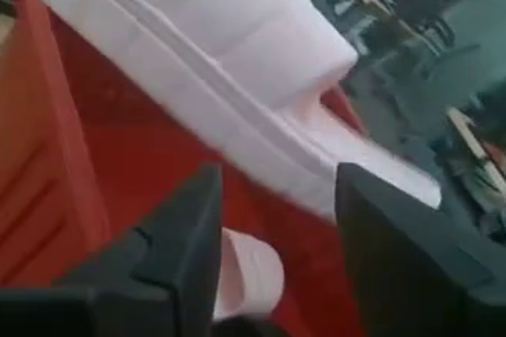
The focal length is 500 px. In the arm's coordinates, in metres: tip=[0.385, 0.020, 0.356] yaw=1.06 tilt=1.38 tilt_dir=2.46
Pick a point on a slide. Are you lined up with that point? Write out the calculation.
Slide: at (177, 17)
Spot straight below the gripper: below the image
Offset right in the image: about -0.023 m
Offset up in the image: about 0.079 m
Image right, in the arm's axes = (cos(yaw), sin(yaw)) = (cos(1.06), sin(1.06)) = (0.489, 0.872)
Image up, in the arm's axes = (-sin(yaw), cos(yaw)) = (-0.872, 0.489)
Move = offset right * image right + offset up * image up = -0.023 * (0.489, 0.872) + 0.079 * (-0.872, 0.489) = (-0.080, 0.019) m
Goal = tip + move = (0.385, 0.020) + (-0.080, 0.019) = (0.305, 0.039) m
Length of the move = sqrt((-0.080)^2 + 0.019^2) = 0.082 m
Lined up (within 0.02 m)? 0.082 >= 0.02, so no
